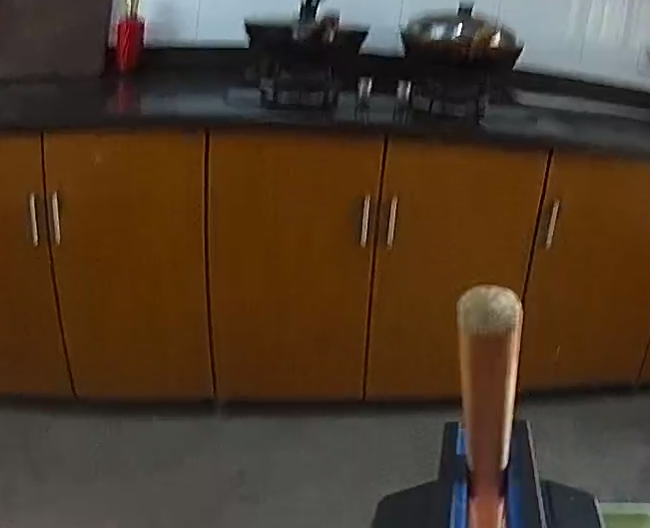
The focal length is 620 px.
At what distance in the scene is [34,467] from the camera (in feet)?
4.295

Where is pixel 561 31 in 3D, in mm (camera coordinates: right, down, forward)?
(702, -741, 1719)

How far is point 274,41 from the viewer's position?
1369 millimetres

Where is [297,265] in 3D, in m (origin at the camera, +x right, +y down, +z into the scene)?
(-0.063, 0.004, 1.378)

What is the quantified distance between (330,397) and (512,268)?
0.557 m

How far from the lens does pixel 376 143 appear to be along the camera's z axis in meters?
1.272

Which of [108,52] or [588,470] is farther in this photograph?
[108,52]

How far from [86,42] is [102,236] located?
671mm

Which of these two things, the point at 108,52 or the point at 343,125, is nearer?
the point at 343,125

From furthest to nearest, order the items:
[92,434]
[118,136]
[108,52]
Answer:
[108,52] > [92,434] > [118,136]

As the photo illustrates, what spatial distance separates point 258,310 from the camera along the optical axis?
1418mm

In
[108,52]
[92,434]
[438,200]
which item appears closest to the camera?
[438,200]

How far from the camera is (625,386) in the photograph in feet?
5.516

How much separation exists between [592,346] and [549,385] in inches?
6.32

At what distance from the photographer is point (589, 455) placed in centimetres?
140.0

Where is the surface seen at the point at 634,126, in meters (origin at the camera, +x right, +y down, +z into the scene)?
(0.849, -0.402, 1.536)

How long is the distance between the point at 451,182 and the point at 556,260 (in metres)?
0.341

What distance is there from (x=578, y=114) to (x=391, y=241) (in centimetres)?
70.0

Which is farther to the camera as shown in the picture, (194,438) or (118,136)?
(194,438)

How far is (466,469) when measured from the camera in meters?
0.100

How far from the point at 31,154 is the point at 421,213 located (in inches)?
34.95

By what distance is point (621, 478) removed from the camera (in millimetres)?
1316

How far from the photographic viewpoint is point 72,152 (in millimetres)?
1239
